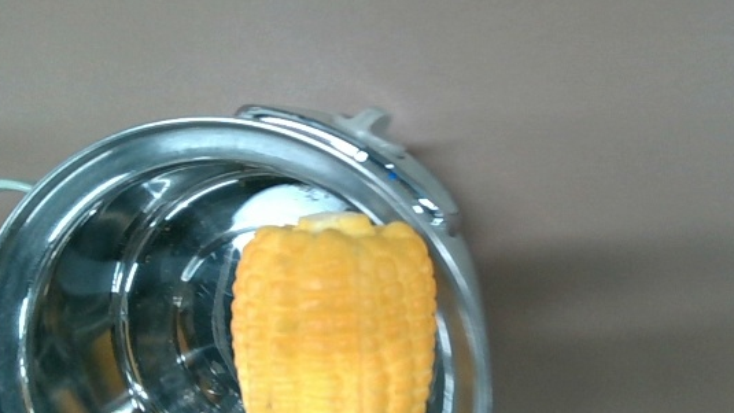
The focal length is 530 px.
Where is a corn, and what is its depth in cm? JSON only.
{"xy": [334, 308], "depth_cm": 11.3}
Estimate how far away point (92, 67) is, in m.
0.359
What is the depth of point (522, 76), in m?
0.331
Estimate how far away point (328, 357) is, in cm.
11.3
